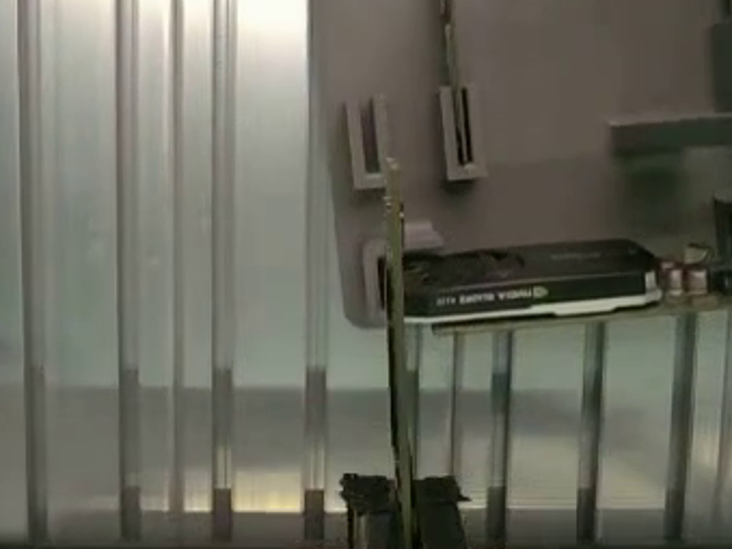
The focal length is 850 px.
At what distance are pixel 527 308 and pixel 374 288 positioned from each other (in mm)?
64

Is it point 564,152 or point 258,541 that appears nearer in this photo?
point 564,152

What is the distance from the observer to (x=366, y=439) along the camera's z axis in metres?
0.37

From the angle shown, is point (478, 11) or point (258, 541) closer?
point (478, 11)

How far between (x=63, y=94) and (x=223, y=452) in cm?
16.5

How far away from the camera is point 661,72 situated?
0.34m

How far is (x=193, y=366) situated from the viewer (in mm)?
364

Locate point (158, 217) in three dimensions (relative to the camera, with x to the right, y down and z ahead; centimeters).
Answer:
(-8.6, -2.4, 35.4)

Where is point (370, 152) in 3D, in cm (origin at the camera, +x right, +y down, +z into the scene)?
(0.2, -4.9, 33.6)

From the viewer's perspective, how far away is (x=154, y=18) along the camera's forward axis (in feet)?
1.13

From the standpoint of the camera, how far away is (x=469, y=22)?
13.35 inches

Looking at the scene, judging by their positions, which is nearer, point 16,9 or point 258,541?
point 16,9

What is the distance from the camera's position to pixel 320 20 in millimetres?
339

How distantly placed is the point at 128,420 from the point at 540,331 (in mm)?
181

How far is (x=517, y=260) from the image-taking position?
30.6 centimetres

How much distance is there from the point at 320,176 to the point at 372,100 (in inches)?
1.64

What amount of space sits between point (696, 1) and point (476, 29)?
92 millimetres

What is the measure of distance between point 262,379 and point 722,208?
0.671ft

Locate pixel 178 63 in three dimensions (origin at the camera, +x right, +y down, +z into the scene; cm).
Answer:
(-7.7, -8.7, 34.6)

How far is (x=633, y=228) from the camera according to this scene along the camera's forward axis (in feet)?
1.16

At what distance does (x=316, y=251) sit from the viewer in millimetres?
359
